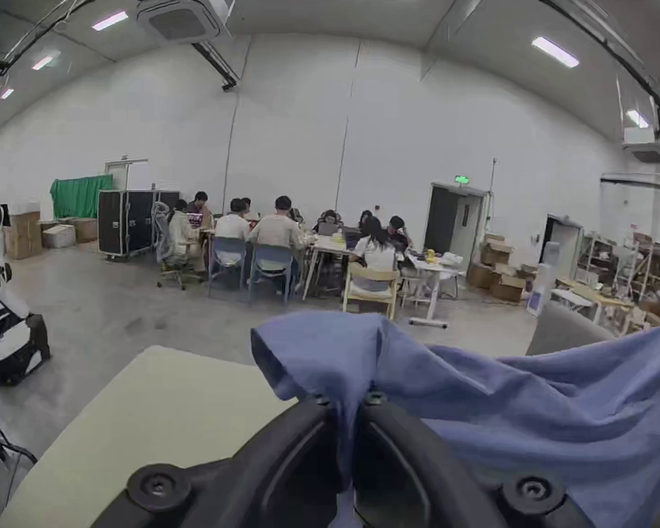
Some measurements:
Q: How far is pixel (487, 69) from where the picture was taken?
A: 4.68 m.
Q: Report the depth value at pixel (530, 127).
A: 5.04 m.
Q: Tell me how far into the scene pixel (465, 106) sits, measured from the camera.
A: 5.05 m.
